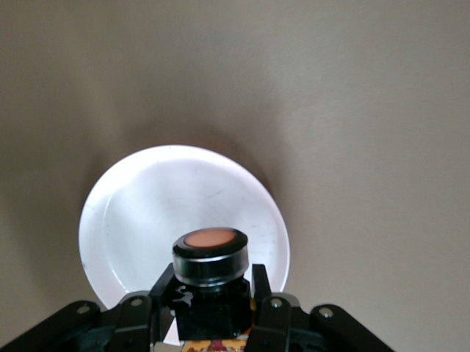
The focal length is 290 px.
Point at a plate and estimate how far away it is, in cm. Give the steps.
Location: (165, 192)
Endpoints: (78, 232), (280, 212)
Apparent span = √((280 − 78)² + (232 − 212)²) = 203 px
Real span ≈ 17.8 cm
Depth = focal length × real span / apparent span = 290 × 17.8 / 203 = 25.4 cm
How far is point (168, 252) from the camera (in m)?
0.263
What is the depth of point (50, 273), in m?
0.282
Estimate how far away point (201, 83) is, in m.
0.234
